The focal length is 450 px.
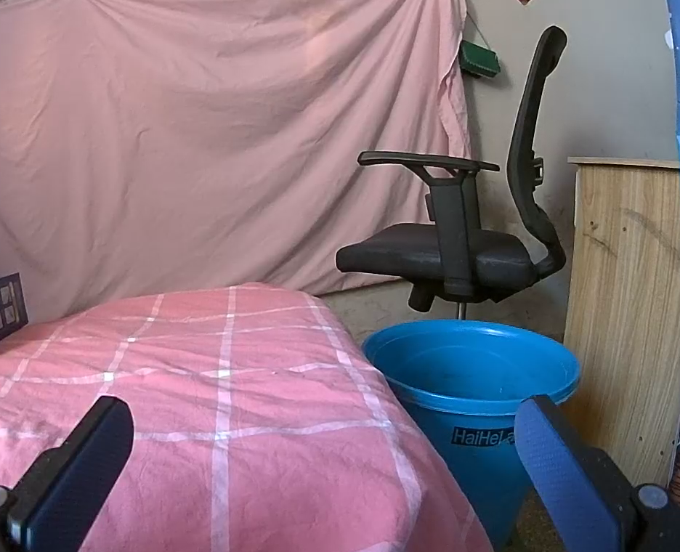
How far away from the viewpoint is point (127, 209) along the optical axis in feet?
4.20

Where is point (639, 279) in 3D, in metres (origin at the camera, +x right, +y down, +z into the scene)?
(0.552, 0.008, 0.685)

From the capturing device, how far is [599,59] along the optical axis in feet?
5.05

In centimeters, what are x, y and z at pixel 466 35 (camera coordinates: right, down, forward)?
(46.5, -86.8, 140.1)

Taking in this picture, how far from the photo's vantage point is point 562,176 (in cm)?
159.5

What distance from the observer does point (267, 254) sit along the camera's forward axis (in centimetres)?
138.7

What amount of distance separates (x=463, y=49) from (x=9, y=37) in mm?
1562

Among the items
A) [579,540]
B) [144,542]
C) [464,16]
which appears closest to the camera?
[579,540]

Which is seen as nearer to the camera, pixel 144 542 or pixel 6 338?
pixel 144 542

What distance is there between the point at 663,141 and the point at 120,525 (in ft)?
7.93

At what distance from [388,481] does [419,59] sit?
1.42 meters

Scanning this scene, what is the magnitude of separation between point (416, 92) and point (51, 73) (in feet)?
3.99

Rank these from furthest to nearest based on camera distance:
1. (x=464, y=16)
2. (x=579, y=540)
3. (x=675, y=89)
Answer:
(x=675, y=89)
(x=464, y=16)
(x=579, y=540)

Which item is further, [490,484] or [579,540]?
[490,484]

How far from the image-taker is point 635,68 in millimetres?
1588

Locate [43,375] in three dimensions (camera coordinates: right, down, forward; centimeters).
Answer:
(-27.1, 9.2, 33.5)

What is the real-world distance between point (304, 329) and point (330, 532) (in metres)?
0.27

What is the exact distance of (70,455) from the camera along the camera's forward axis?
73 mm

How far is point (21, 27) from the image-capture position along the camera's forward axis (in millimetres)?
1045

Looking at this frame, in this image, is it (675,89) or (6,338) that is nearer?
(6,338)

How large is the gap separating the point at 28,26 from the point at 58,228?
730 mm

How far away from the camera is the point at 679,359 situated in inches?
23.26

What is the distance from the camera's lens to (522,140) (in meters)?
0.77
